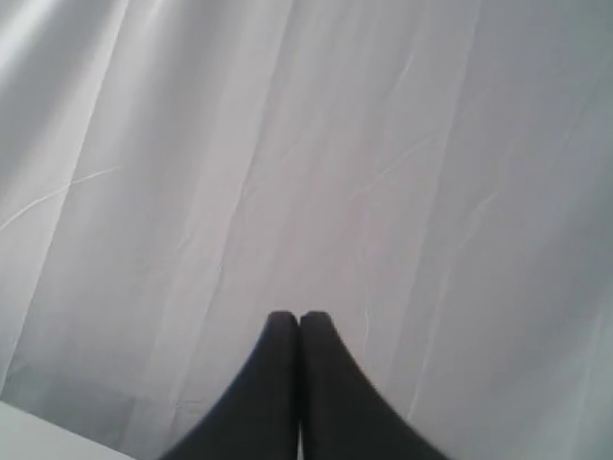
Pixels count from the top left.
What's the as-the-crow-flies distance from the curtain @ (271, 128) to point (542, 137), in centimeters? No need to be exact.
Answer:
38 cm
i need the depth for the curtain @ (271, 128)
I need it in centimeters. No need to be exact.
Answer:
80 cm
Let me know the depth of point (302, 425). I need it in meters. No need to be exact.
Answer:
0.09 m
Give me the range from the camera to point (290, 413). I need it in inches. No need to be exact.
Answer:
3 in
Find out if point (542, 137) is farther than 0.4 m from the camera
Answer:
yes
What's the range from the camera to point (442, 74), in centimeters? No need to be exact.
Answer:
79 cm
